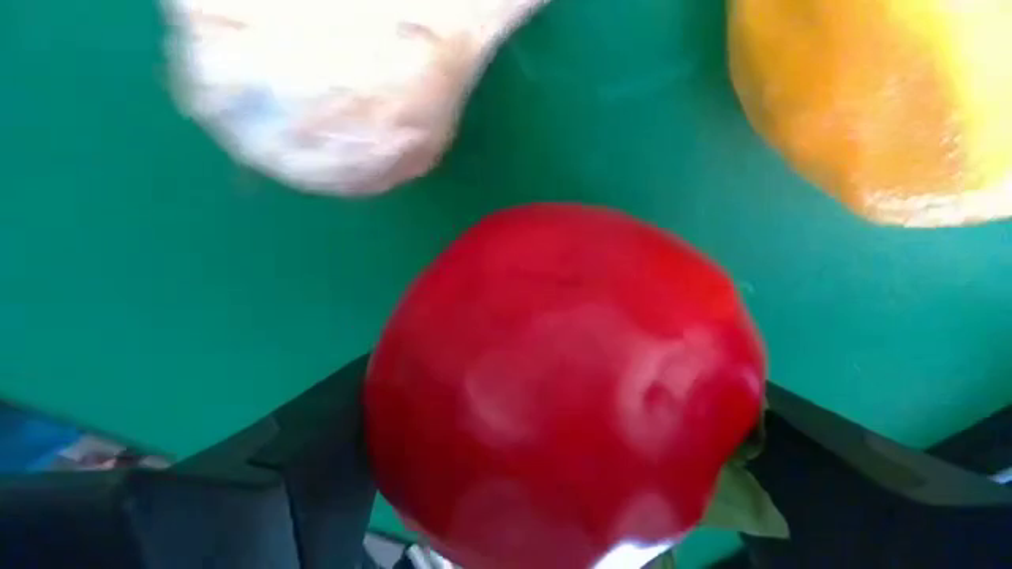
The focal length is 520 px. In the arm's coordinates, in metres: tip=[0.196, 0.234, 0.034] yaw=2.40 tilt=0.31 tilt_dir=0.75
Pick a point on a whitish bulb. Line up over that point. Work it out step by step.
Whitish bulb: at (324, 86)
Where the gripper would land: (550, 283)
Gap right in the picture ≈ -0.035 m
Gap up in the picture ≈ 0.060 m
Picture right, in the arm's axes = (cos(yaw), sin(yaw)) = (cos(2.40), sin(2.40)) = (-0.737, 0.675)
Picture up, in the arm's axes = (-sin(yaw), cos(yaw)) = (-0.675, -0.737)
Move = gap right × picture right + gap up × picture up = -0.035 × (-0.737, 0.675) + 0.060 × (-0.675, -0.737) = (-0.015, -0.068) m
New position = tip + move = (0.196, 0.234) + (-0.015, -0.068) = (0.181, 0.166) m
Distance to move = √((-0.015)² + (-0.068)²) = 0.070 m
Already lined up (within 0.02 m)? 0.070 ≥ 0.02, so no
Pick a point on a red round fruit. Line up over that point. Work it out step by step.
Red round fruit: at (565, 376)
Where the gripper would land: (550, 283)
Gap right in the picture ≈ -0.002 m
Gap up in the picture ≈ 0.028 m (as if seen from straight overhead; perspective puts the point's pixel below the landing spot)
Picture right, in the arm's axes = (cos(yaw), sin(yaw)) = (cos(2.40), sin(2.40)) = (-0.737, 0.675)
Picture up, in the arm's axes = (-sin(yaw), cos(yaw)) = (-0.675, -0.737)
Move = gap right × picture right + gap up × picture up = -0.002 × (-0.737, 0.675) + 0.028 × (-0.675, -0.737) = (-0.017, -0.022) m
New position = tip + move = (0.196, 0.234) + (-0.017, -0.022) = (0.179, 0.212) m
Distance to move = √((-0.017)² + (-0.022)²) = 0.028 m
Already lined up (within 0.02 m)? 0.028 ≥ 0.02, so no
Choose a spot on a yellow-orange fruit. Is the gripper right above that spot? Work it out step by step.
Yellow-orange fruit: at (870, 95)
Where the gripper would land: (550, 283)
Gap right in the picture ≈ 0.039 m
Gap up in the picture ≈ 0.060 m
Picture right, in the arm's axes = (cos(yaw), sin(yaw)) = (cos(2.40), sin(2.40)) = (-0.737, 0.675)
Picture up, in the arm's axes = (-sin(yaw), cos(yaw)) = (-0.675, -0.737)
Move = gap right × picture right + gap up × picture up = 0.039 × (-0.737, 0.675) + 0.060 × (-0.675, -0.737) = (-0.069, -0.018) m
New position = tip + move = (0.196, 0.234) + (-0.069, -0.018) = (0.127, 0.216) m
Distance to move = √((-0.069)² + (-0.018)²) = 0.071 m
Lined up (within 0.02 m)? 0.071 ≥ 0.02, so no
